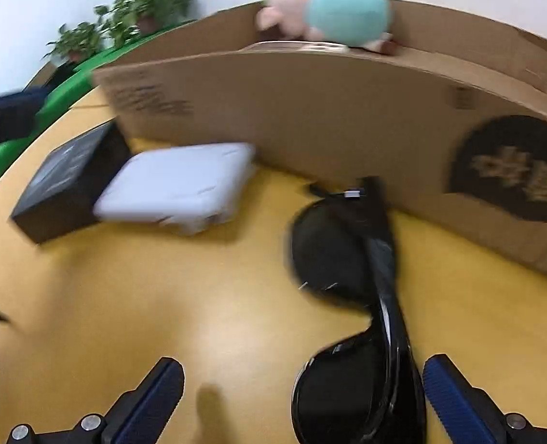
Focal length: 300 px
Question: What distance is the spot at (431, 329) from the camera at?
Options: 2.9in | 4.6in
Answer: 4.6in

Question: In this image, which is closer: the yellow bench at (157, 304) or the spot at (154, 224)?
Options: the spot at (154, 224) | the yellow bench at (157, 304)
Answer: the yellow bench at (157, 304)

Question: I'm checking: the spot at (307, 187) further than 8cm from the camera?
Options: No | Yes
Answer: Yes

